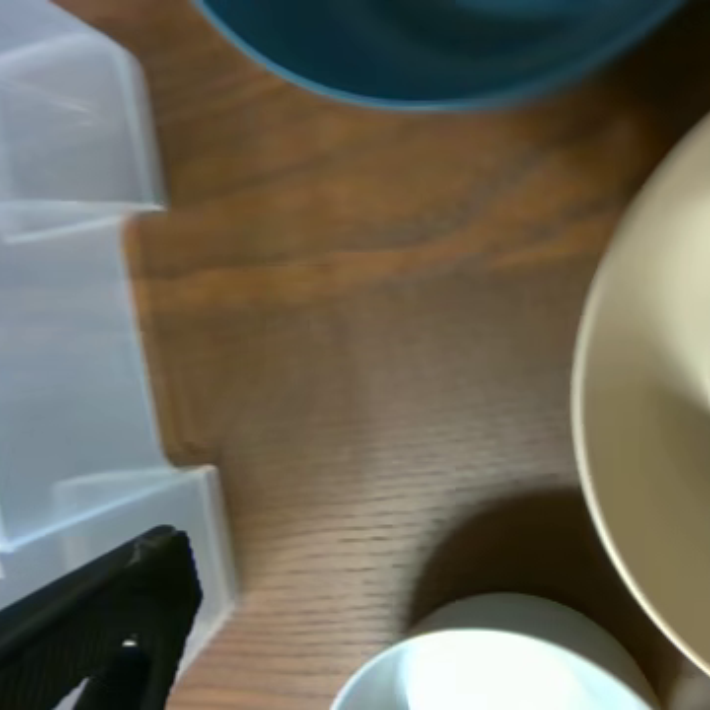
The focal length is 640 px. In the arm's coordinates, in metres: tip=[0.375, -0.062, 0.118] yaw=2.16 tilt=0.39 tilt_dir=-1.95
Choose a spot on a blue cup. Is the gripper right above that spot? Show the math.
Blue cup: pixel (448, 56)
Where the gripper would land: (537, 415)
Error right in the picture ≈ -0.033 m
Error up in the picture ≈ 0.120 m
Picture right, in the arm's axes = (cos(yaw), sin(yaw)) = (cos(2.16), sin(2.16)) = (-0.556, 0.831)
Picture up, in the arm's axes = (-sin(yaw), cos(yaw)) = (-0.831, -0.556)
Move = error right × picture right + error up × picture up = -0.033 × (-0.556, 0.831) + 0.120 × (-0.831, -0.556) = (-0.081, -0.094) m
Target = tip + move = (0.375, -0.062) + (-0.081, -0.094) = (0.294, -0.156) m
Length of the move = √((-0.081)² + (-0.094)²) = 0.124 m
Lined up (within 0.02 m)? 0.124 ≥ 0.02, so no
